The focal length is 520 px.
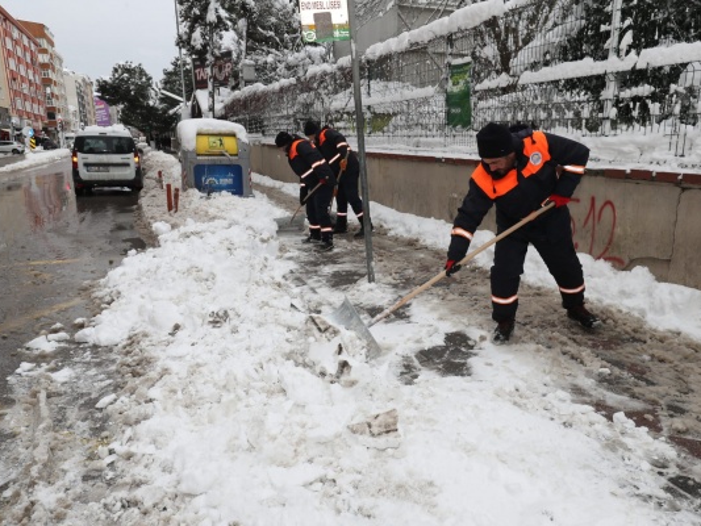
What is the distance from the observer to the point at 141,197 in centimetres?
1352

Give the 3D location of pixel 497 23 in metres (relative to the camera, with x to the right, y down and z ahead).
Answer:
(1.90, -3.10, 6.68)

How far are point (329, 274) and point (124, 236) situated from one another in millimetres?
4533

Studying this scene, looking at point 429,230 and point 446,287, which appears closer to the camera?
point 446,287

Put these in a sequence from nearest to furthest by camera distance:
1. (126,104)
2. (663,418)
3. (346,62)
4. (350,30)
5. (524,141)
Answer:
(663,418) < (524,141) < (350,30) < (346,62) < (126,104)

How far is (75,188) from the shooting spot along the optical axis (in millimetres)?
14336

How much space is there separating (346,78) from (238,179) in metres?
3.32

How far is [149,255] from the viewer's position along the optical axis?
6.47m

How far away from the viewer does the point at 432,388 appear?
3.22 metres

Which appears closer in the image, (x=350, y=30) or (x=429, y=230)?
(x=350, y=30)

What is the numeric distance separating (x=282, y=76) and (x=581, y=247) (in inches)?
936

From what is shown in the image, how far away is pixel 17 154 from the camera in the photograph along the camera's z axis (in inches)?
1768

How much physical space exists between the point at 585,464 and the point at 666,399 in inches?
38.4

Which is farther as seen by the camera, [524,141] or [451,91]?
[451,91]

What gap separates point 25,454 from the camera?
114 inches

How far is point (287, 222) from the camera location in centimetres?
860

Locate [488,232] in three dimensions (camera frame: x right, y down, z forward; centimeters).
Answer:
(178, -40, 665)

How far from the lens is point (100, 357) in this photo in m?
4.07

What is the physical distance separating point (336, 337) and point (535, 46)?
466 centimetres

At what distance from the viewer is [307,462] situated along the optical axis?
254 cm

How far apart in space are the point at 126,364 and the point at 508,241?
9.58 feet

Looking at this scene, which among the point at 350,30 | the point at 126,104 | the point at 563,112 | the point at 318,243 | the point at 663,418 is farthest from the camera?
the point at 126,104

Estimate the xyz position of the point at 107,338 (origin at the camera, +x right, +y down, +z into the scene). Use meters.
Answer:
(-1.93, 0.60, 4.30)
